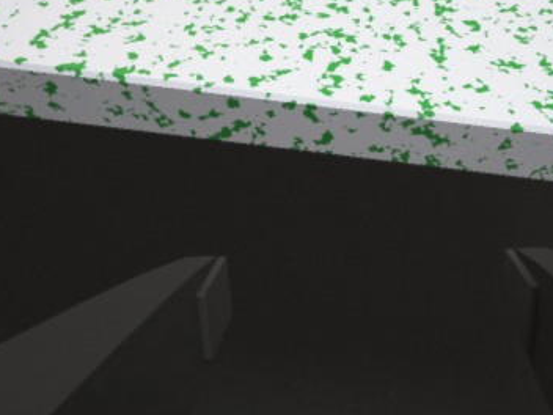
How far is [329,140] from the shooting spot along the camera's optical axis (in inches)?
8.35

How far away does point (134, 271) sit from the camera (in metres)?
1.22

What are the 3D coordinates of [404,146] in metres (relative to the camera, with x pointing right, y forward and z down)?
(0.053, 0.206, -0.025)

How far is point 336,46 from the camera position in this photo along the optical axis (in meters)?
0.22

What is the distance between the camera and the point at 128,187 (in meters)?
1.37

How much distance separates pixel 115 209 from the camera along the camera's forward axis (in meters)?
1.33

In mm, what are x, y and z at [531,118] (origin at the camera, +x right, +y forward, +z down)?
(100, 188, -35)

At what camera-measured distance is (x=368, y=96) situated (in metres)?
0.20

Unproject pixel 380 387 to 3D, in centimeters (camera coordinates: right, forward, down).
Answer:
(20.8, 103.1, 34.9)

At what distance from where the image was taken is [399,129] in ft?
0.65

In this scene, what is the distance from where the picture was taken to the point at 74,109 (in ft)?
0.75

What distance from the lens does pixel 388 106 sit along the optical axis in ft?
0.64
